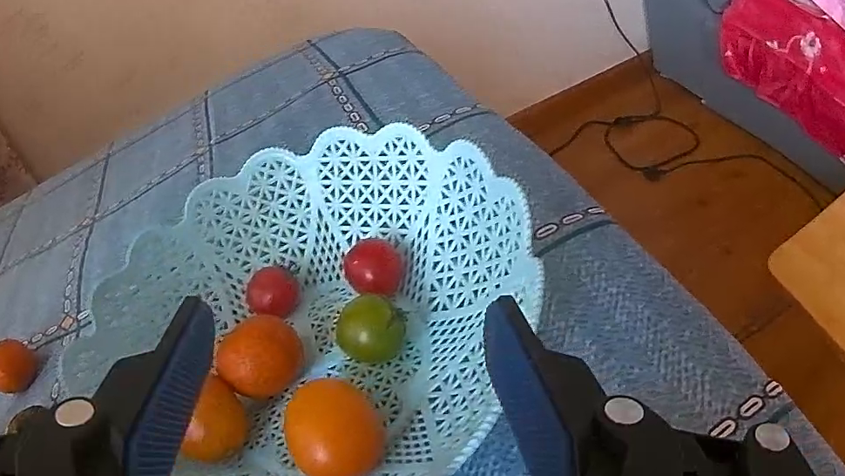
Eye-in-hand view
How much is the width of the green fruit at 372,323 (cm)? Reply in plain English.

I'd put it at 2.8 centimeters.

